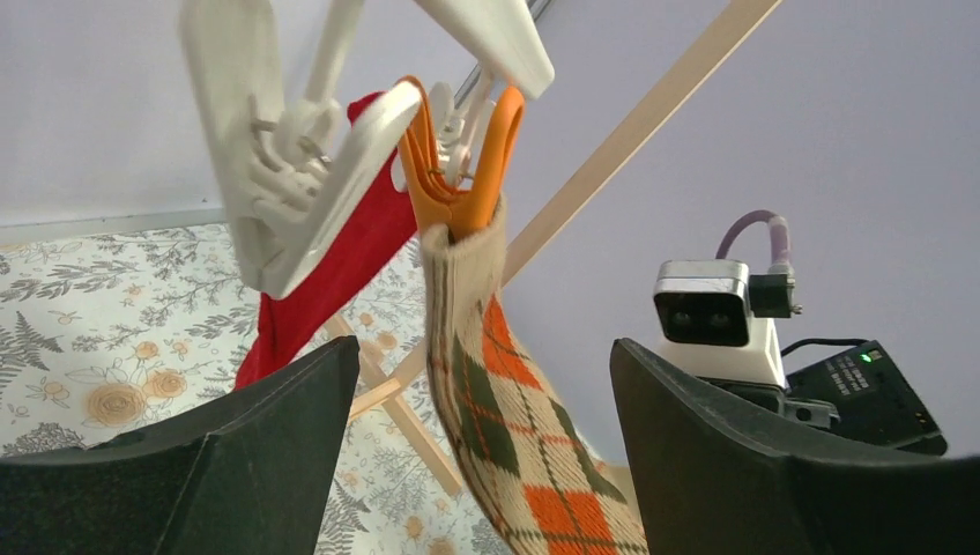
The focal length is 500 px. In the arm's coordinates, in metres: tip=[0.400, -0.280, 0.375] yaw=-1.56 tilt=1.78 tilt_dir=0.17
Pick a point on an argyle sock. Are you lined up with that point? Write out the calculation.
Argyle sock: pixel (556, 509)
Going straight down, the gripper lands: below the image
Offset right in the image: about 0.049 m
Offset up in the image: about -0.023 m, after correcting for the viewing angle (in raw pixels, the point is above the landing spot)
Image right, in the arm's axes = (cos(yaw), sin(yaw)) = (cos(-1.56), sin(-1.56)) = (0.011, -1.000)
Image up, in the arm's axes = (-sin(yaw), cos(yaw)) = (1.000, 0.011)
Move = offset right * image right + offset up * image up = 0.049 * (0.011, -1.000) + (-0.023) * (1.000, 0.011) = (-0.022, -0.049) m
Target = tip + move = (0.400, -0.280) + (-0.022, -0.049) = (0.378, -0.329) m
Distance to move = sqrt((-0.022)^2 + (-0.049)^2) = 0.054 m
Lined up (within 0.02 m)? 0.054 >= 0.02, so no
